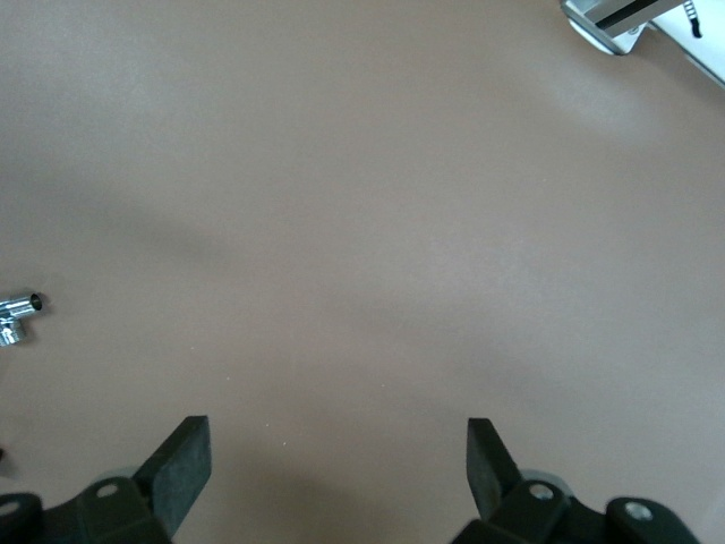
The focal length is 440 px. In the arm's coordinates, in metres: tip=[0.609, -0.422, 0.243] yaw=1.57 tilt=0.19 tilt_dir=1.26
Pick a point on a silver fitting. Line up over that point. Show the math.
Silver fitting: pixel (16, 308)
Going straight down, the gripper lands at: (305, 306)
Error right in the image: about -0.230 m
Error up in the image: about 0.016 m
Image right, in the arm's axes = (cos(yaw), sin(yaw)) = (cos(1.57), sin(1.57)) = (0.001, 1.000)
Image up, in the arm's axes = (-sin(yaw), cos(yaw)) = (-1.000, 0.001)
Move = error right * image right + error up * image up = -0.230 * (0.001, 1.000) + 0.016 * (-1.000, 0.001) = (-0.016, -0.230) m
Goal = tip + move = (0.609, -0.422) + (-0.016, -0.230) = (0.593, -0.652) m
Distance to move = sqrt((-0.016)^2 + (-0.230)^2) = 0.231 m
Already lined up (within 0.02 m)? 0.231 >= 0.02, so no
